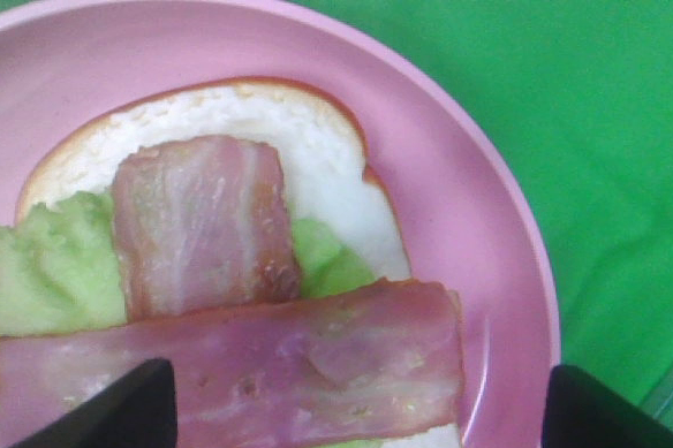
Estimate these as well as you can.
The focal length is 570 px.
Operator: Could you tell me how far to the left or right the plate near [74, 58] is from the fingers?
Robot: Maybe 72 millimeters left.
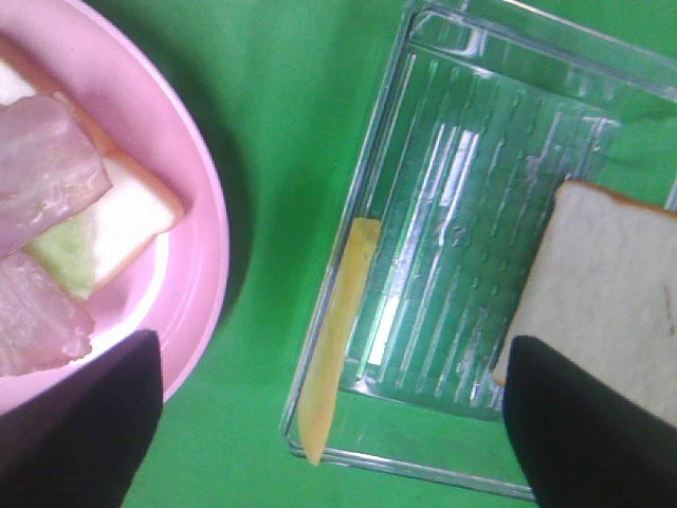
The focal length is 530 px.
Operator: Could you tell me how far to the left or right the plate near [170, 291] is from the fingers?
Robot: Maybe 70 millimeters left.
